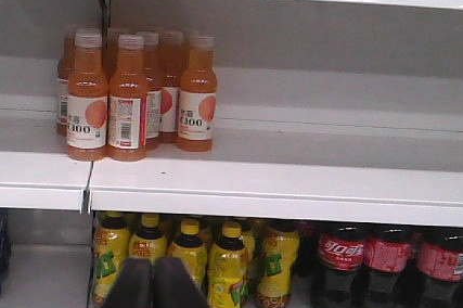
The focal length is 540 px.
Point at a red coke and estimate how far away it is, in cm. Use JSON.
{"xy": [342, 240], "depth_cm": 95.7}
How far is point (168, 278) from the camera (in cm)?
10.4
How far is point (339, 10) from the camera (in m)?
1.015
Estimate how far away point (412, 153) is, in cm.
100.3
